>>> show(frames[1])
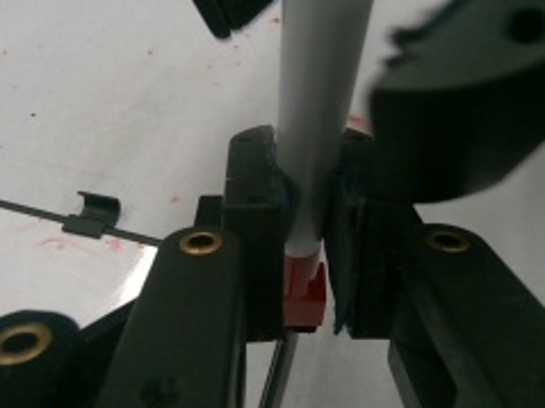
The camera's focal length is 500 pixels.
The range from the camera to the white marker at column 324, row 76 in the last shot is 3.3 inches.
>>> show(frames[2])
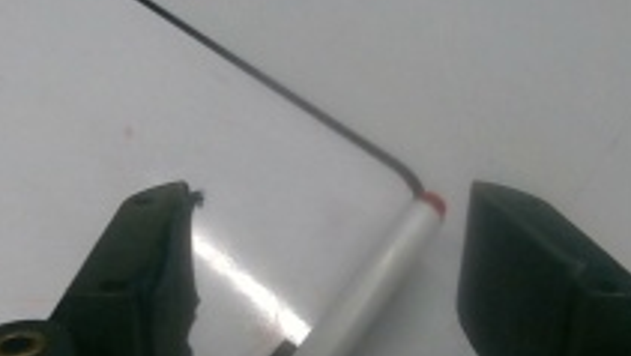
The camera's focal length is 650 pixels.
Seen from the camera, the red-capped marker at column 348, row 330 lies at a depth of 6.4 inches.
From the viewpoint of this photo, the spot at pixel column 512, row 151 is 8.3 inches away.
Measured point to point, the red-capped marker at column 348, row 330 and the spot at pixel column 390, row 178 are 2.1 inches apart.
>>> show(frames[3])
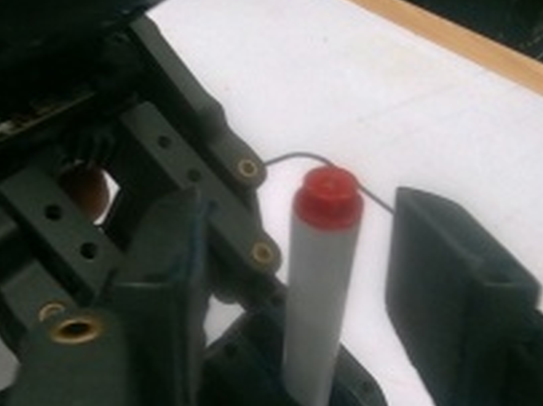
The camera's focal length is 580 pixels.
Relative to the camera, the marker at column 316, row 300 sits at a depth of 3.6 inches.
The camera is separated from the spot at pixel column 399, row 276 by 3.8 inches.
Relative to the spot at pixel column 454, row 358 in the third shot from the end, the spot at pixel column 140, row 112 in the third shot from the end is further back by 12.3 inches.
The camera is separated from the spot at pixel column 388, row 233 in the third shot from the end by 3.4 inches.
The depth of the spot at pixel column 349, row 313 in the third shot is 10.4 inches.
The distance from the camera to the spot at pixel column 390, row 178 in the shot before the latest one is 7.7 inches.
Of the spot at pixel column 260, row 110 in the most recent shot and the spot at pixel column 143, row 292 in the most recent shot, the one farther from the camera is the spot at pixel column 260, row 110 in the most recent shot.
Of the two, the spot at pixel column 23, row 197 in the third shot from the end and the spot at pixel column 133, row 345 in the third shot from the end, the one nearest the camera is the spot at pixel column 133, row 345 in the third shot from the end.
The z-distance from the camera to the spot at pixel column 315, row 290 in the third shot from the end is 5.6 inches.
